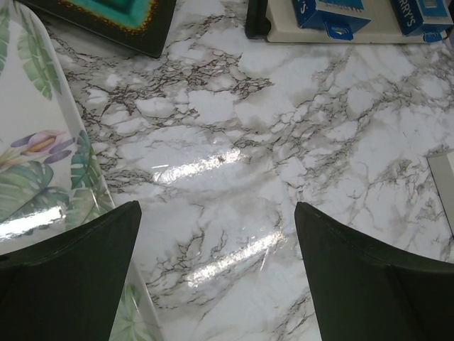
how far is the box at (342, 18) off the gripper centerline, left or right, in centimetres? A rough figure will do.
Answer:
right: 16 cm
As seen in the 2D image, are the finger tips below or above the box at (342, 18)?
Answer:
below
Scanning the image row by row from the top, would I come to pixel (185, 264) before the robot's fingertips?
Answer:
no
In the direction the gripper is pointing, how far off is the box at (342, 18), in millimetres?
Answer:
around 315 mm
